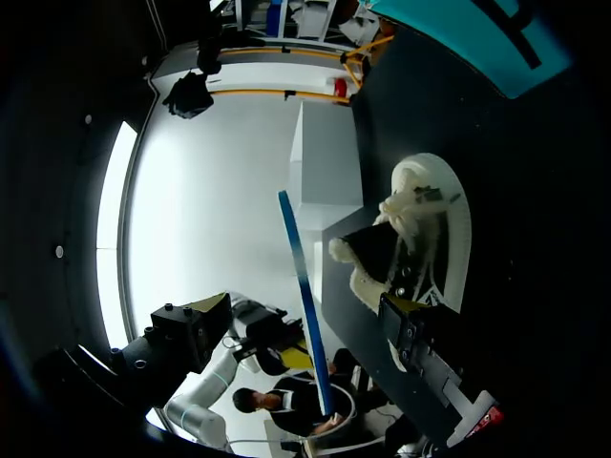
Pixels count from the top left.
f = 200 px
1. What depth does the camera see the shoe near (426, 239) at? [centimetres] Roughly is fine. Just the number.
16
2. What depth does the camera see the spot at pixel (432, 89) at? [centimetres] Roughly is fine. Just the number.
19
3. What depth does the camera see the spot at pixel (430, 95) at? [centimetres] Roughly is fine. Just the number.
20
4. What depth does the camera see the spot at pixel (255, 65) at? [centimetres] Roughly is fine. Just the number.
155
5. What depth does the camera see the spot at pixel (465, 131) at? [centimetres] Roughly is fine. Just the number.
15
6. What depth does the camera see the spot at pixel (403, 67) at? [centimetres] Roughly is fine. Just the number.
23
